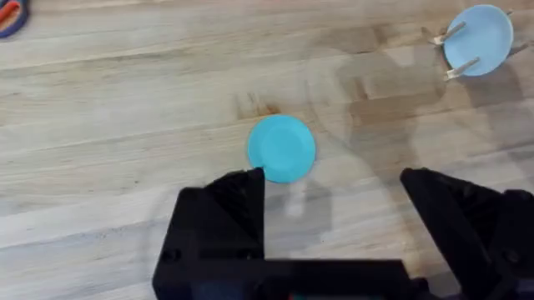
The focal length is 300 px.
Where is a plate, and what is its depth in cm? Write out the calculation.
Pixel: (280, 148)
Endpoints: (248, 149), (315, 149)
Span in pixels = 315 - 248 = 67 px
True span ≈ 11.5 cm
Distance = focal length × true span / span in pixels = 300 × 11.5 / 67 = 51.5 cm
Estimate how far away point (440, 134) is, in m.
0.56
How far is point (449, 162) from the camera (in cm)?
55.0
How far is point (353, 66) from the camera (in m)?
0.55
